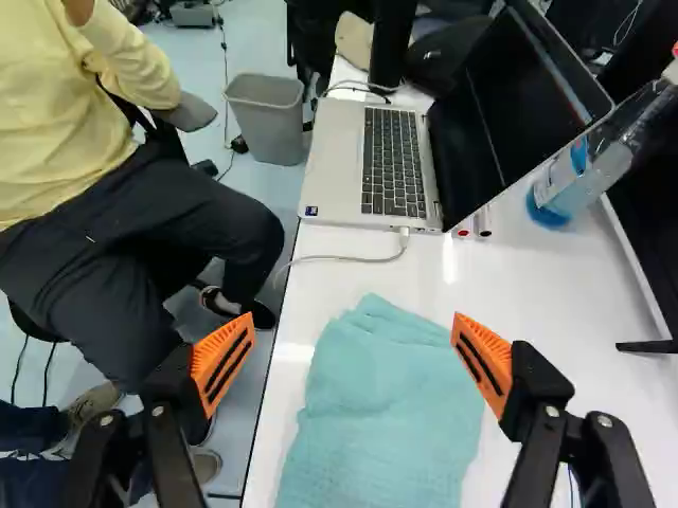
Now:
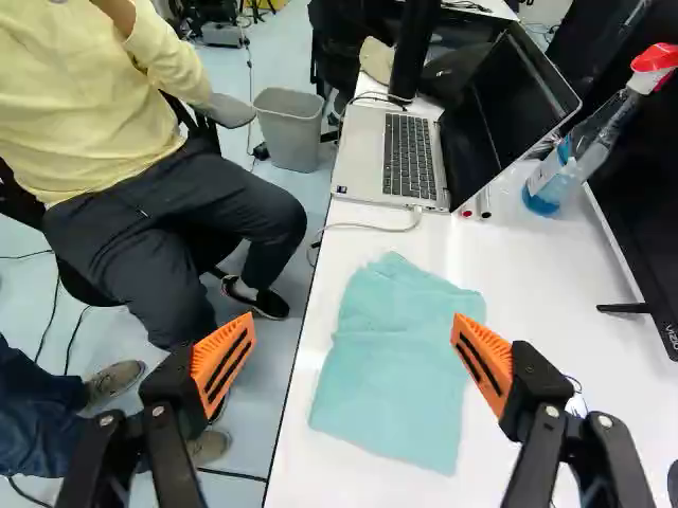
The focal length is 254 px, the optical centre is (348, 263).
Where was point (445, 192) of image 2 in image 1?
[437, 206]
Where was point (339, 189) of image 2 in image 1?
[308, 211]
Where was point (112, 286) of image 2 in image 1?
[61, 327]
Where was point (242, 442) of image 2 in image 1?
[230, 464]
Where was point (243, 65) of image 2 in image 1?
[217, 47]
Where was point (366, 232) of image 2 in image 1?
[341, 264]
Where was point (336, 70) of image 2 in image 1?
[312, 51]
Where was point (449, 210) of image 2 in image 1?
[442, 230]
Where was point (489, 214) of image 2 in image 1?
[490, 232]
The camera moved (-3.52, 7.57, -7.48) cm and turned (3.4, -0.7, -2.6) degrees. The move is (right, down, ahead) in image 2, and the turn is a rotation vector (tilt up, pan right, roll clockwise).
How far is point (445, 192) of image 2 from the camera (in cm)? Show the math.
Match in image 1: (437, 206)
Lens distortion: small
With the camera's turn undone = (437, 206) rotated by (-3.4, 0.7, 2.6) degrees = (442, 226)
Shift in y = 226 − 192 = 34 px
Pixels from centre = 226 − 263 = -37 px
Depth = (focal length × move down − pixels from centre × move ahead) / shift = (254 × 7.57 − (-37) × (-7.48)) / 34 = (1922.78 − 276.76) / 34 = 1646.02 / 34 = 48.4 cm
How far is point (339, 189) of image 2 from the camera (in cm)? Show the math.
Match in image 1: (308, 211)
Lens distortion: small
With the camera's turn undone = (308, 211) rotated by (-3.4, 0.7, 2.6) degrees = (314, 225)
Shift in y = 225 − 189 = 36 px
Pixels from centre = 225 − 263 = -38 px
Depth = (focal length × move down − pixels from centre × move ahead) / shift = (254 × 7.57 − (-38) × (-7.48)) / 36 = (1922.78 − 284.24) / 36 = 1638.54 / 36 = 45.5 cm
